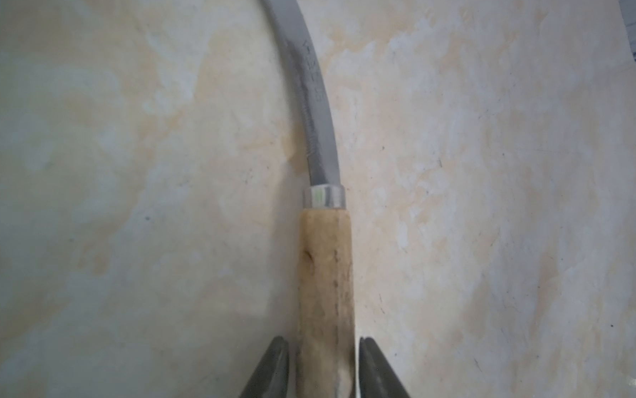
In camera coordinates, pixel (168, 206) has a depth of 0.077 m.
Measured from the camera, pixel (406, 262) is 0.118 m away.
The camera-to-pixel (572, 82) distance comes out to 0.193 m.
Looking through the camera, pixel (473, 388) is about 0.138 m away.
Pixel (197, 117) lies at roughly 0.081 m from the camera.
